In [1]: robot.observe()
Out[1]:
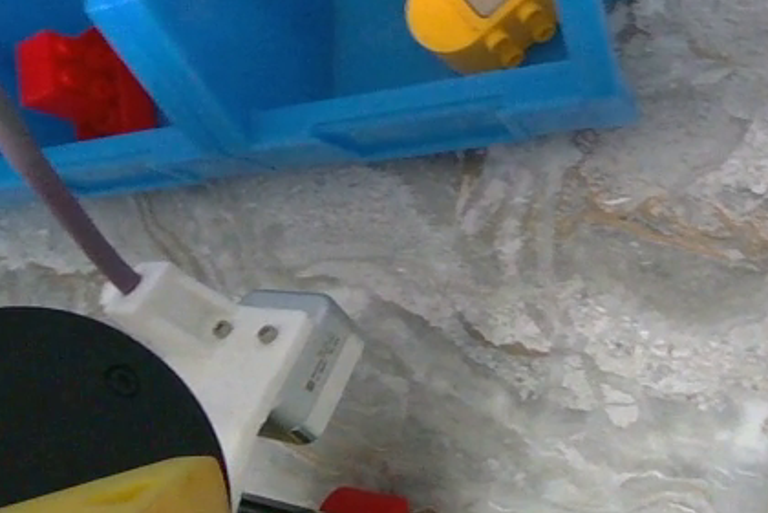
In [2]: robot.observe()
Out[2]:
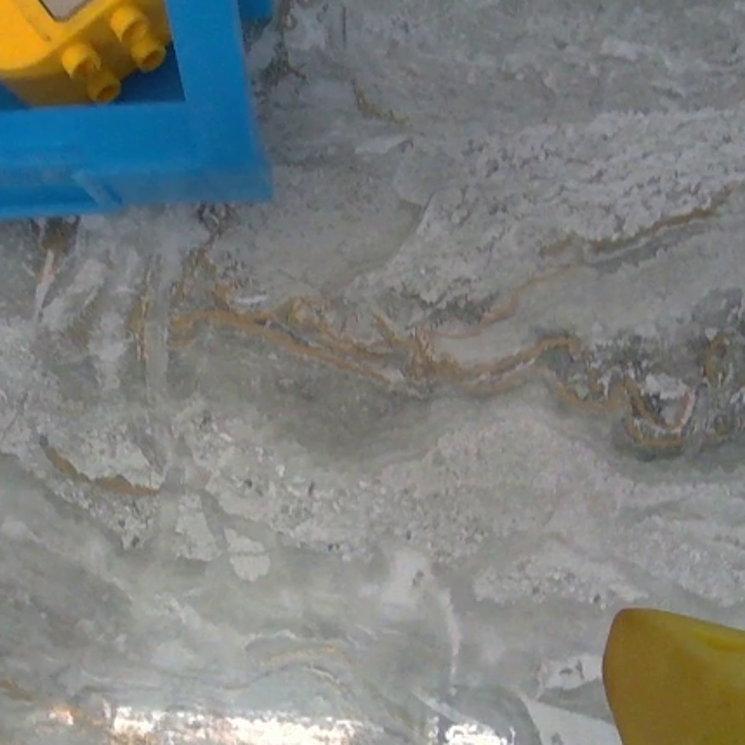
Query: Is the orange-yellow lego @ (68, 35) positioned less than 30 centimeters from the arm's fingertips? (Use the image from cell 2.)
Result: yes
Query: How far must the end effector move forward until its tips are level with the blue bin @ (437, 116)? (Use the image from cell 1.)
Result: About 16.9 centimeters, forward only.
